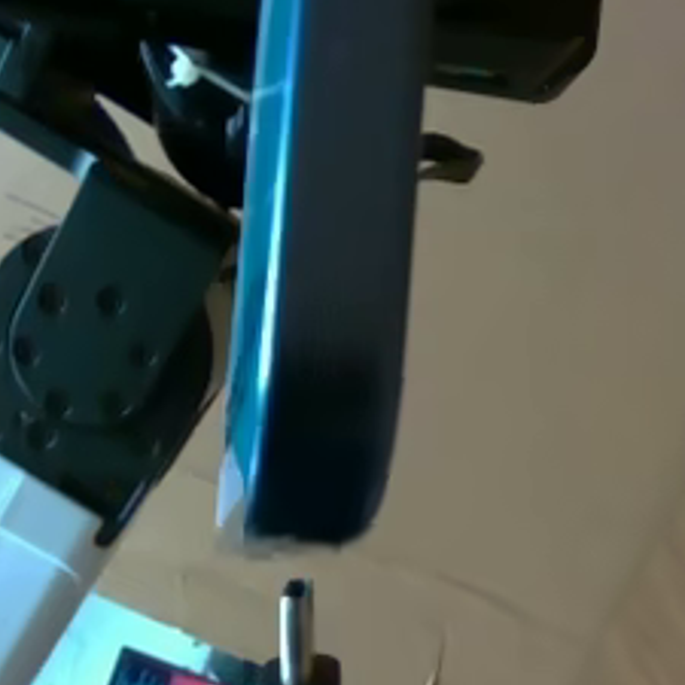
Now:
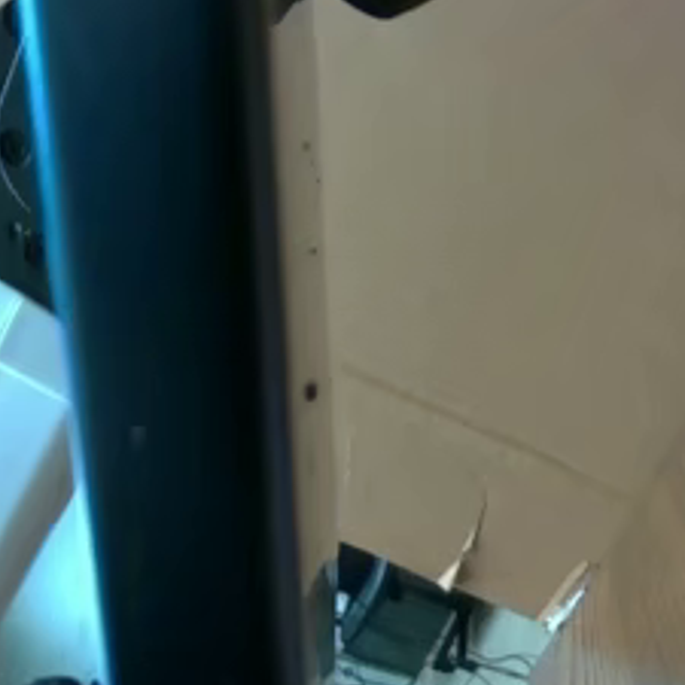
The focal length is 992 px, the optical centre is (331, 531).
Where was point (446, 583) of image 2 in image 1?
out of view
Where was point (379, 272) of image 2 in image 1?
hidden
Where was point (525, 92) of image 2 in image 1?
[470, 266]
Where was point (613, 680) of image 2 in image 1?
out of view
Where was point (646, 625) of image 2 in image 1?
out of view
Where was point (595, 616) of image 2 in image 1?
out of view
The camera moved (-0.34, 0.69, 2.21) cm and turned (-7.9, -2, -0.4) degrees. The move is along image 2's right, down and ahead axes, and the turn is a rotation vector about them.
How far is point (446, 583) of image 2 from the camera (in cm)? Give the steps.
Match in image 1: out of view, so can't triangulate
Depth by eye ≈ 96.3 cm
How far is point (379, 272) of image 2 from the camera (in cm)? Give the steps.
Match in image 1: hidden, so can't triangulate
Depth by eye ≈ 83.4 cm
